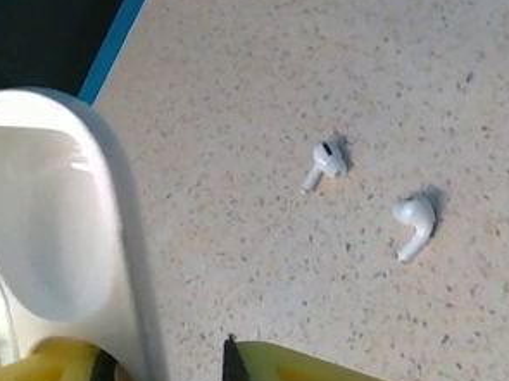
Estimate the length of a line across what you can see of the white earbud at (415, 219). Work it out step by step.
True span ≈ 2.6 cm
Edges: (413, 197), (418, 252)
Span in the image = √((418 − 413)² + (252 − 197)²) = 55 px
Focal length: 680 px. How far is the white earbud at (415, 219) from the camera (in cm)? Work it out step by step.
Depth = focal length × true span ÷ span in the image = 680 × 2.6 ÷ 55 = 32.1 cm
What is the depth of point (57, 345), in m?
0.087
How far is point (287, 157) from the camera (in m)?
0.419
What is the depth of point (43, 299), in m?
0.086
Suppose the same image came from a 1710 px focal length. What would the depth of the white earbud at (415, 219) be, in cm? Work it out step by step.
Depth = focal length × true span ÷ span in the image = 1710 × 2.6 ÷ 55 = 80.8 cm
